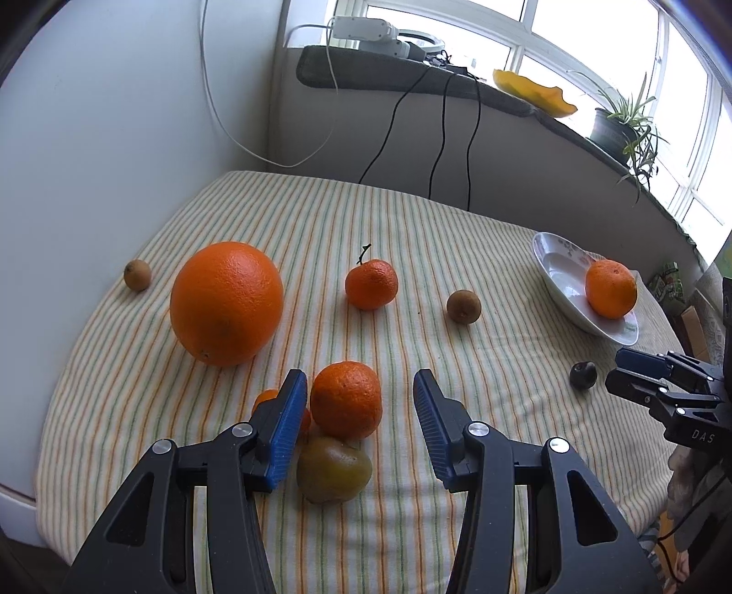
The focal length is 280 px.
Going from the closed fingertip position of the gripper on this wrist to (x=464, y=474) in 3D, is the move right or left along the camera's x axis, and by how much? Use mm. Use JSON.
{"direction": "right", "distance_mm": 28}

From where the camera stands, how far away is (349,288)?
18.7cm

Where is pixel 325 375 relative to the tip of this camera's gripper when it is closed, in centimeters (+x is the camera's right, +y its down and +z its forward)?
(-1.5, -0.2, -0.7)

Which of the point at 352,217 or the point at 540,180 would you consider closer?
the point at 352,217

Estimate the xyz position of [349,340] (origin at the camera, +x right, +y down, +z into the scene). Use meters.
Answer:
(-0.007, 0.024, 0.179)

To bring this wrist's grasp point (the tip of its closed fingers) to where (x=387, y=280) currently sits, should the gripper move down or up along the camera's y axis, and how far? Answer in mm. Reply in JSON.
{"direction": "up", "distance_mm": 50}

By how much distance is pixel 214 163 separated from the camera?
297 millimetres

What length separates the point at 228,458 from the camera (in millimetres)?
62

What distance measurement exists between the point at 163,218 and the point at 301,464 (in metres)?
0.267

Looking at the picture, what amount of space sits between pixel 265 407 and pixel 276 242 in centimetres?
17.5

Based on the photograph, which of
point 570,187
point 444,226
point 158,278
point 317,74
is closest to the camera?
point 158,278

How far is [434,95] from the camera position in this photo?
0.356m

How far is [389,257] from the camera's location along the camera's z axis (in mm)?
249

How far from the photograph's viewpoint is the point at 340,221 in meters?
0.270

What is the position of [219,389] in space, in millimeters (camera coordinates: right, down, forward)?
(-78, 48, 137)

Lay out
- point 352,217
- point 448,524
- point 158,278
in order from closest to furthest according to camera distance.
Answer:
1. point 448,524
2. point 158,278
3. point 352,217

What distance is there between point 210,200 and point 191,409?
0.236 metres

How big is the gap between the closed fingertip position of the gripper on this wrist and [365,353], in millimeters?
42

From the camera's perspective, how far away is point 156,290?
0.576ft

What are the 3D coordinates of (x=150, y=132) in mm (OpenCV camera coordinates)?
(-189, -154, 164)

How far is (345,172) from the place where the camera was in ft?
1.536

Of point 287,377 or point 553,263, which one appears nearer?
point 287,377

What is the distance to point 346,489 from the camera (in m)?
0.099

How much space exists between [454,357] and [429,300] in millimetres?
54

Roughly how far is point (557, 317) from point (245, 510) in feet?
0.969

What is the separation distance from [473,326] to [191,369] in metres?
0.199

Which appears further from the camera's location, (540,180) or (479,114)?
(540,180)
